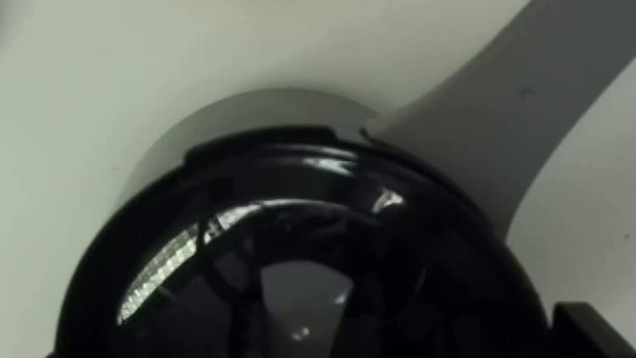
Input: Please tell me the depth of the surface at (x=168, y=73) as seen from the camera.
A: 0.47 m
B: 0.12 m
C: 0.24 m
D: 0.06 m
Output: C: 0.24 m
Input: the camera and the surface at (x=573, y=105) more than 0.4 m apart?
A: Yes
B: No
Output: B: No
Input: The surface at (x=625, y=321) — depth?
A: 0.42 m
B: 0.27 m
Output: B: 0.27 m
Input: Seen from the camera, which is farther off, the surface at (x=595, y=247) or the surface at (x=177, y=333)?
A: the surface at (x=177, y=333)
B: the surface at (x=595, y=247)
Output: B: the surface at (x=595, y=247)
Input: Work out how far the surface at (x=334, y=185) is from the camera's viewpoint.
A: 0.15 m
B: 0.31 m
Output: A: 0.15 m
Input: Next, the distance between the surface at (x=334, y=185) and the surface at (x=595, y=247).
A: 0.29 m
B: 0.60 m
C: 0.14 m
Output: C: 0.14 m
